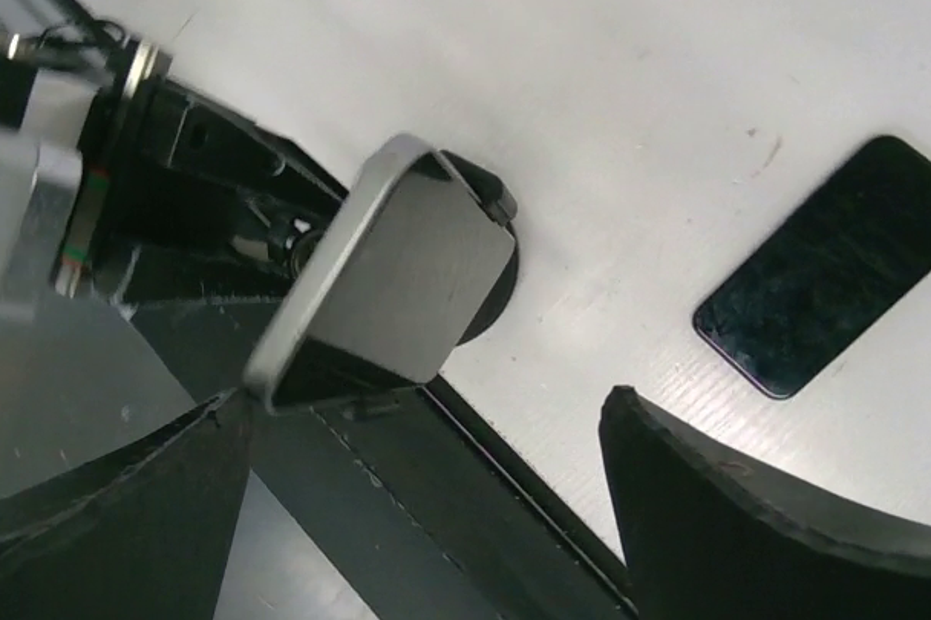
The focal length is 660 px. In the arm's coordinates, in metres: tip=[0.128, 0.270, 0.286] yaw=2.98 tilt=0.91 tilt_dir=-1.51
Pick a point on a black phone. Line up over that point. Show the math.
Black phone: at (888, 215)
Where the gripper would land: (540, 342)
Gap right in the picture ≈ 0.191 m
Gap up in the picture ≈ 0.072 m
Picture right, in the arm's axes = (cos(yaw), sin(yaw)) = (cos(2.98), sin(2.98)) = (-0.987, 0.161)
Picture up, in the arm's axes = (-sin(yaw), cos(yaw)) = (-0.161, -0.987)
Move = gap right × picture right + gap up × picture up = 0.191 × (-0.987, 0.161) + 0.072 × (-0.161, -0.987) = (-0.200, -0.040) m
Goal = tip + move = (0.128, 0.270) + (-0.200, -0.040) = (-0.072, 0.230) m
Distance to move = √((-0.200)² + (-0.040)²) = 0.204 m
Lined up before the move (within 0.02 m)? 0.204 ≥ 0.02, so no
